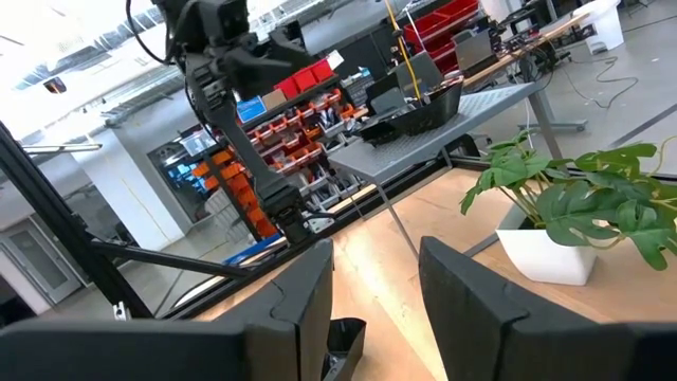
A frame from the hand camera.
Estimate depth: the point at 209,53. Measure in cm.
About 45.5 centimeters from the camera.

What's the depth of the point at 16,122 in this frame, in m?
I'd say 3.363 meters.

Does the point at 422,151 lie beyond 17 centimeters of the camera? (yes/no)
Yes

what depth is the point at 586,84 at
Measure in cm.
It's roughly 328.4 centimeters from the lens.

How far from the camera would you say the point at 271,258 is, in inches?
The point at 271,258 sits about 28.8 inches away.

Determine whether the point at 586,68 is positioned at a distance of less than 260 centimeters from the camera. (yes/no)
No

